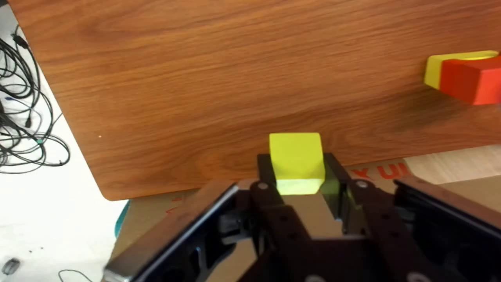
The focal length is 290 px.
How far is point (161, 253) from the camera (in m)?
0.086
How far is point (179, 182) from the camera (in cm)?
39.3
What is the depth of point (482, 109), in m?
0.330
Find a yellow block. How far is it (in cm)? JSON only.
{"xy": [296, 153], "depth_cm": 16.7}
